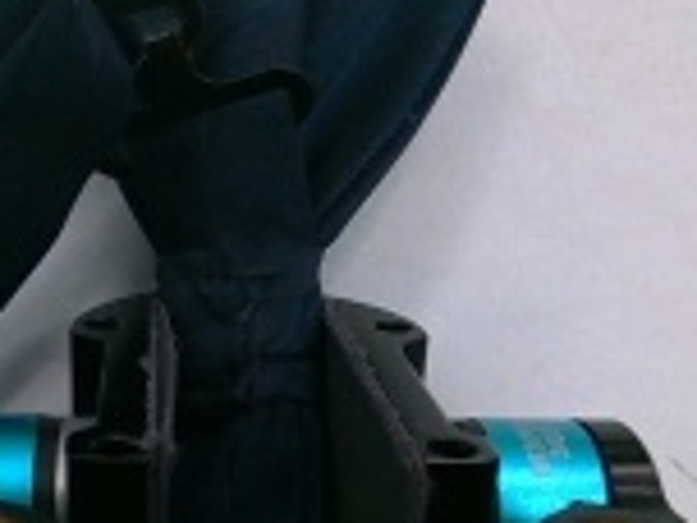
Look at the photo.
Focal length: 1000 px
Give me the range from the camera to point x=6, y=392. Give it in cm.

9 centimeters

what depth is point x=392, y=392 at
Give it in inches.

3 inches

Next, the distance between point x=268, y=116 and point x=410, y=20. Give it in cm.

2 centimeters

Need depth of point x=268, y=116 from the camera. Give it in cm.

9 centimeters

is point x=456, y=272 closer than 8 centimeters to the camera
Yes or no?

no

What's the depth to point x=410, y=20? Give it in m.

0.10 meters

